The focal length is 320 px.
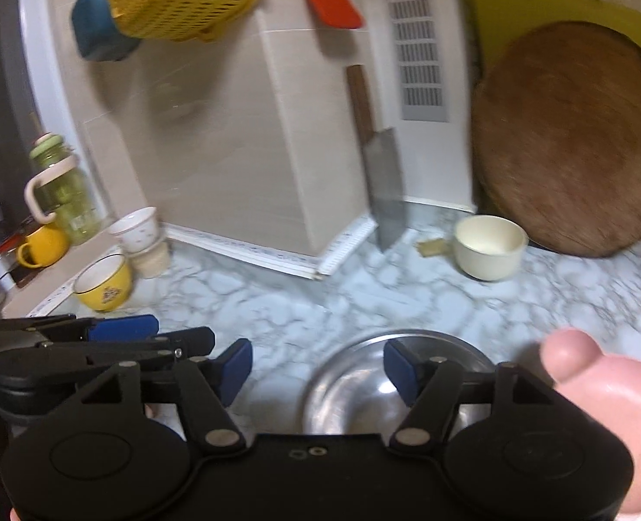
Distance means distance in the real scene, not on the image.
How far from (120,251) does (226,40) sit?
0.507 m

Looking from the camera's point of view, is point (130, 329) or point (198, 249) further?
point (198, 249)

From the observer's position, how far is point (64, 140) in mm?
470

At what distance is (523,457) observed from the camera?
0.142ft

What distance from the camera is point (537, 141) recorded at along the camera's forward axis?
35.2 cm

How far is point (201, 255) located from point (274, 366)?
0.985 ft

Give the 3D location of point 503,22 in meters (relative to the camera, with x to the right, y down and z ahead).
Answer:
(0.290, -0.380, 0.344)

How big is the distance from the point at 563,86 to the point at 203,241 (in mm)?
621

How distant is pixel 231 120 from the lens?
13.93 inches

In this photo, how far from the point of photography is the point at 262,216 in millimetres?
425

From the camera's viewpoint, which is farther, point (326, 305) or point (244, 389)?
point (326, 305)

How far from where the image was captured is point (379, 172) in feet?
1.528

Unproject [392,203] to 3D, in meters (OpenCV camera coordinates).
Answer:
(0.116, -0.092, 0.511)

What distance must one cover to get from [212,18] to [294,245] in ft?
0.983

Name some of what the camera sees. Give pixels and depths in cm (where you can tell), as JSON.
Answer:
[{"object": "steel bowl", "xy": [369, 382], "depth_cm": 32.2}, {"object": "jar", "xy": [66, 196], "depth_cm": 50.5}, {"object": "cleaver", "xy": [382, 191], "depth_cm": 48.4}, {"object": "round wooden board", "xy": [577, 148], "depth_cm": 32.2}, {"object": "pink bear-shaped plate", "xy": [603, 412]}, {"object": "cream bowl", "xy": [490, 245]}]

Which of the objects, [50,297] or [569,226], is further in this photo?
[50,297]

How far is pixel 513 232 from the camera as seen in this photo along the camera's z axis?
1.385ft

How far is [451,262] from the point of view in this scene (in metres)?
0.468
